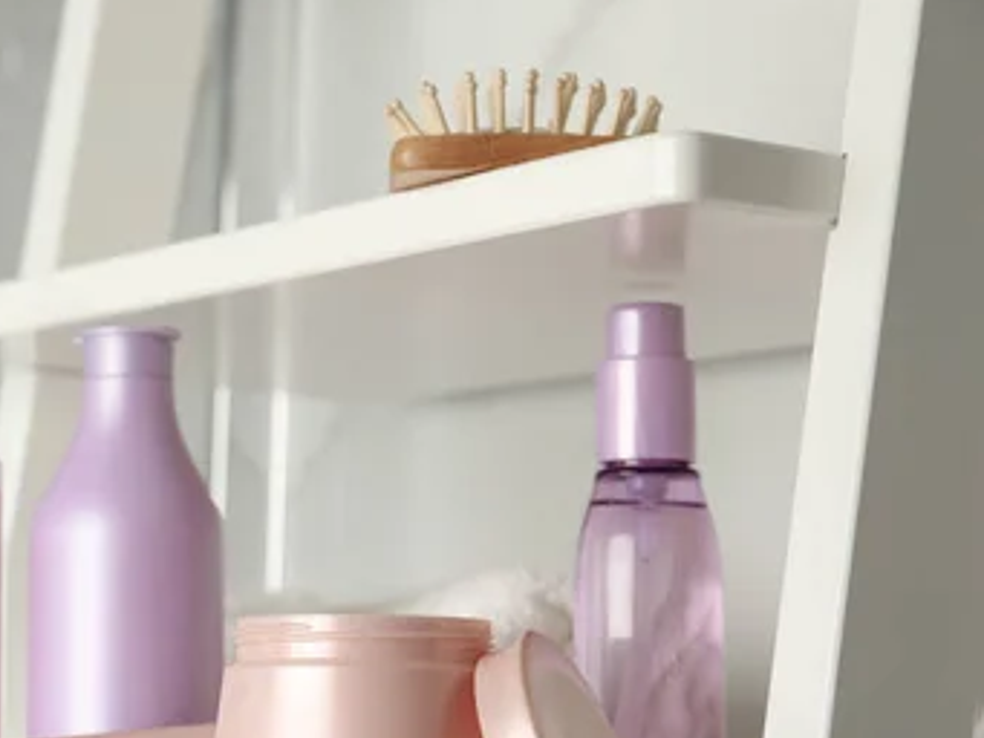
The wooden hair brush at pixel <503, 136> vs the spot at pixel <359, 87>, which is nearer the lens? -> I'd say the wooden hair brush at pixel <503, 136>.
From the camera, how far is the purple bottle at pixel <656, 598>? -> That's 110.4 cm.
Give the 3D distance separating the purple bottle at pixel <656, 598> and the wooden hair brush at pixel <503, 136>. -> ~14.8 cm
How big is the depth gap between the spot at pixel <90, 462> and the spot at pixel <402, 722>? -> It's 17.1 cm farther away.
